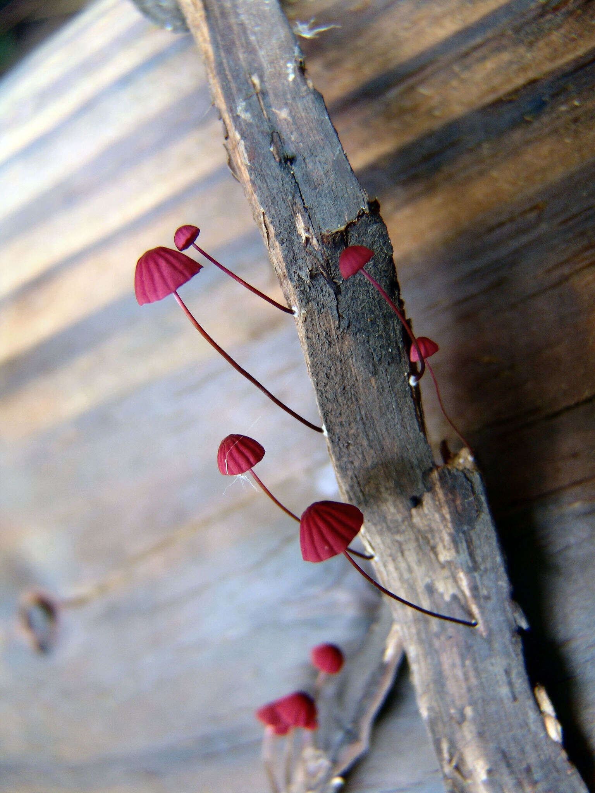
### Q: distance between the red mushroom at 166,282 and the thin dark stem at 240,369?
1.3 centimeters

### Find the depth of the red mushroom at 166,282.
7.3 centimeters

### Camera distance of the thin dark stem at 240,369?
7.7 centimeters

